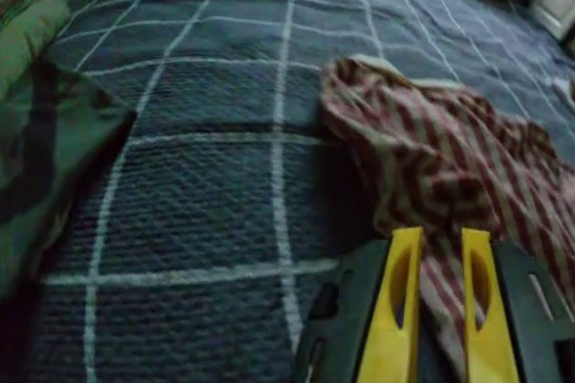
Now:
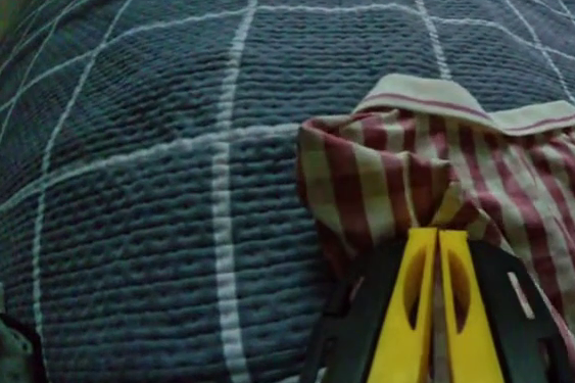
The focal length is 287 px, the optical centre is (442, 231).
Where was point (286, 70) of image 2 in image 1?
[310, 52]
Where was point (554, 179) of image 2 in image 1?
[439, 106]
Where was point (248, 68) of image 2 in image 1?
[292, 48]
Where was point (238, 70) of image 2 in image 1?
[287, 48]
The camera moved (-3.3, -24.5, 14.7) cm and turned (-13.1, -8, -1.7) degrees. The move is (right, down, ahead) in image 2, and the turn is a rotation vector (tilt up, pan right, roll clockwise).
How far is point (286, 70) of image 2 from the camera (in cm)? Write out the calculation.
Same point in image 1: (310, 52)
Lens distortion: too large to triangulate
Estimated depth: about 17.3 cm
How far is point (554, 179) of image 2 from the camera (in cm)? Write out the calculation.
Same point in image 1: (439, 106)
Lens distortion: too large to triangulate
Estimated depth: about 22.3 cm
